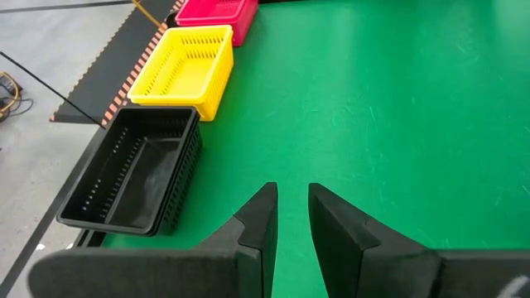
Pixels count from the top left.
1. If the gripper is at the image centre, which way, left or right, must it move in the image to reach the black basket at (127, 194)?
left
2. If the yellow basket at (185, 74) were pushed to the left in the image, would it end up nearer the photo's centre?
no
